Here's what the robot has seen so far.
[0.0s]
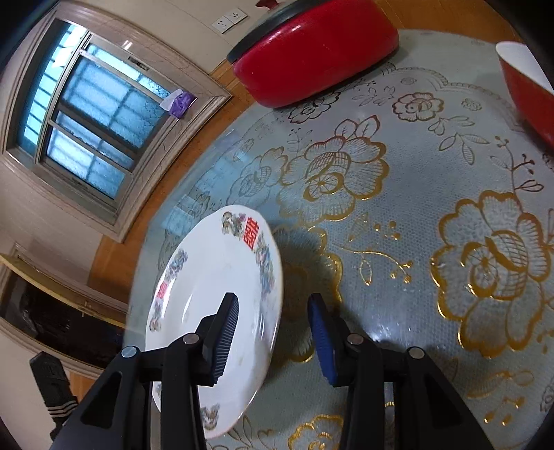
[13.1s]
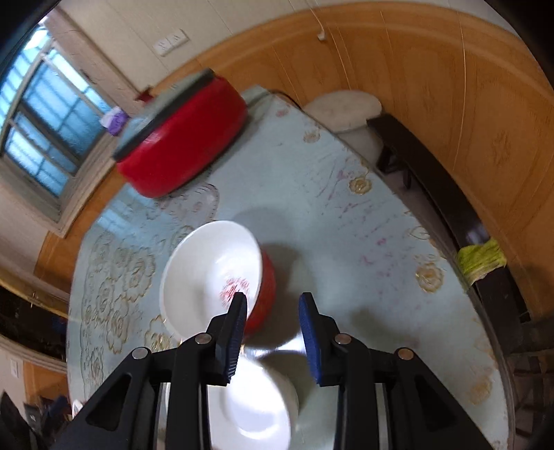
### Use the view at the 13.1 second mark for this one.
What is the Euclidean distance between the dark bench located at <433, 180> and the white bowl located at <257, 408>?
63.4 cm

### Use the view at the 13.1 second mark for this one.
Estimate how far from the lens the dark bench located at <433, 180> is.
44.8 cm

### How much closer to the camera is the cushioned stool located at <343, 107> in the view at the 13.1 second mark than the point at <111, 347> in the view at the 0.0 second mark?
120.0 cm

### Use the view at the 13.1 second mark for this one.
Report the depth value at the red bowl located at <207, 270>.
19.4 cm

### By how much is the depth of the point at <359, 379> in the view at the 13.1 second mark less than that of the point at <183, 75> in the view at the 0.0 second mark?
69.7 cm

